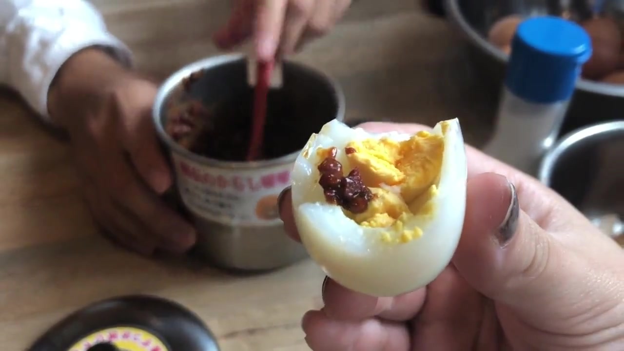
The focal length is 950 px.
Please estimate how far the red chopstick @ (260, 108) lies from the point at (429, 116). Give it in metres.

About 0.153 metres, straight-line.

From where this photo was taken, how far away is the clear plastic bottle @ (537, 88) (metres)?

It's 0.570 metres away.

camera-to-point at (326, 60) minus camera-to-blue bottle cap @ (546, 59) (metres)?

0.150 metres farther.

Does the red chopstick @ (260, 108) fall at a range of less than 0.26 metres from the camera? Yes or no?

No.

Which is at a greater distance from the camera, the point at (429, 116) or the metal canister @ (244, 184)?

It's the point at (429, 116).

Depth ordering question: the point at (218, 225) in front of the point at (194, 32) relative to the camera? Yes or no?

Yes.

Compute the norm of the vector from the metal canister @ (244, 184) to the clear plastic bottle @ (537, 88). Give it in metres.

Close to 0.190 metres.

